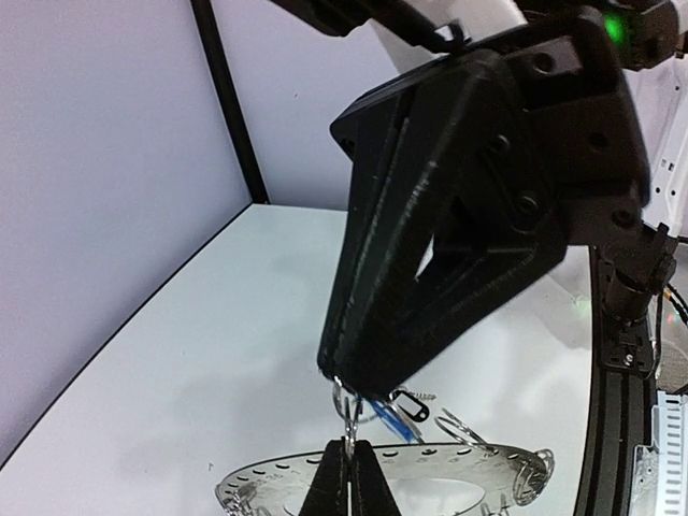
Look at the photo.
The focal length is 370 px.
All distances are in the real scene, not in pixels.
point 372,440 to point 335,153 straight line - 53.9 cm.
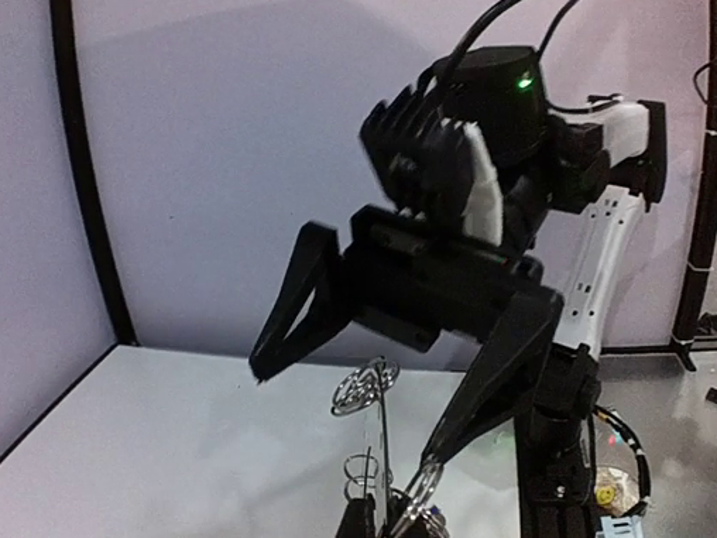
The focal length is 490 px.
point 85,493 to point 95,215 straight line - 48.9 cm.
